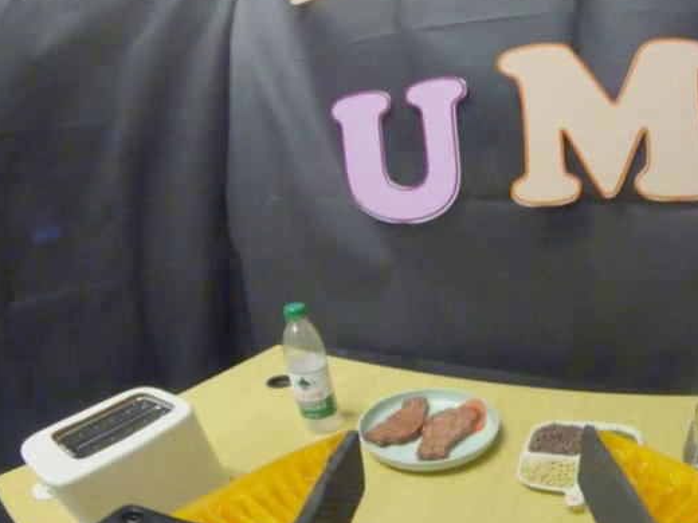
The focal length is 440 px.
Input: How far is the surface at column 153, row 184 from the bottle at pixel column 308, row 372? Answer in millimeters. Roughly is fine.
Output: 671 millimetres
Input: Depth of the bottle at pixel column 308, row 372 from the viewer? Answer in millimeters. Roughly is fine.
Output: 607 millimetres
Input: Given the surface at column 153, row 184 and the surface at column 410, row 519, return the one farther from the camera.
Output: the surface at column 153, row 184
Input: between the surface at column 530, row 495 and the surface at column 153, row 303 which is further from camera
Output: the surface at column 153, row 303
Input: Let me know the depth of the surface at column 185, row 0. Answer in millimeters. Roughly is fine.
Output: 946 millimetres
